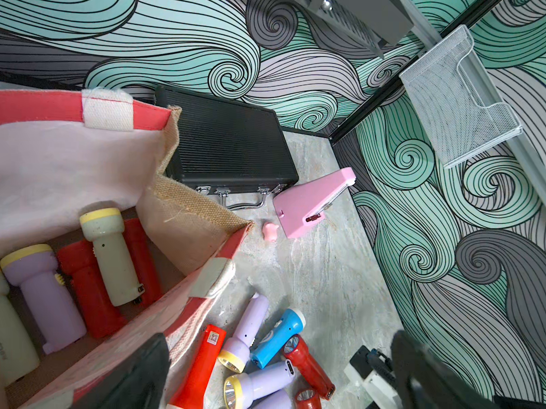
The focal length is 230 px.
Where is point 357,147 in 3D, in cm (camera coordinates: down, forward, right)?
(-19.6, 84.5, 31.3)

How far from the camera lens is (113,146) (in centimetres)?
25.1

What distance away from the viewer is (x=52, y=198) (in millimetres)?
273

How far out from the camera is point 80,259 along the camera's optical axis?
30.6 centimetres

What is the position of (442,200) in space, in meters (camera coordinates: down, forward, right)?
(-0.009, 0.644, 0.488)

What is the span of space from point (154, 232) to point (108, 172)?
0.284 ft

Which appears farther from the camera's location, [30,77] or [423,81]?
[423,81]

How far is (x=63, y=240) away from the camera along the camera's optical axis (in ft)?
1.073

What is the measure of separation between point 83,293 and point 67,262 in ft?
0.139

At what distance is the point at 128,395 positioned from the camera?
2.75 inches

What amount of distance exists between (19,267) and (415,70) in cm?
84.6

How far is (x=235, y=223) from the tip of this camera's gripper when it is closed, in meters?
0.154

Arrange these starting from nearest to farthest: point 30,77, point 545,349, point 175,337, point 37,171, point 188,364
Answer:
1. point 175,337
2. point 37,171
3. point 188,364
4. point 30,77
5. point 545,349

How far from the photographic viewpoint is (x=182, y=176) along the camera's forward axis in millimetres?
420

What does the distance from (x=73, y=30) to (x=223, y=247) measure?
444 millimetres

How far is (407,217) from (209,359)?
26.42 inches

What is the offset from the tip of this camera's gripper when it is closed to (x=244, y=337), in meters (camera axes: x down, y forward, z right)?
(0.165, 0.302, -0.052)

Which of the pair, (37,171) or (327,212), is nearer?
(37,171)

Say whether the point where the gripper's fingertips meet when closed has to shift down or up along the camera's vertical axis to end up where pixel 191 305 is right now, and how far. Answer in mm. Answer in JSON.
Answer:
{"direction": "down", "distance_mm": 27}

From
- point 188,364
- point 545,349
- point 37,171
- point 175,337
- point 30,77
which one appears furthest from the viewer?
point 545,349

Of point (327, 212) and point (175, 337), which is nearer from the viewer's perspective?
point (175, 337)

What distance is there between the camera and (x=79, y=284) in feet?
0.992

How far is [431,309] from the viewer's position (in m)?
0.684

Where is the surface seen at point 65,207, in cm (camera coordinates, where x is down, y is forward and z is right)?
(0.3, 29.4, -25.8)

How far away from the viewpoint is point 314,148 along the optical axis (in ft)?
2.567

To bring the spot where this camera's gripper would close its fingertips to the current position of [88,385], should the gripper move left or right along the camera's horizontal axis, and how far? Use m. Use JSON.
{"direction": "left", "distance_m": 0.127}

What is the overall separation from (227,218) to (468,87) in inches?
25.40
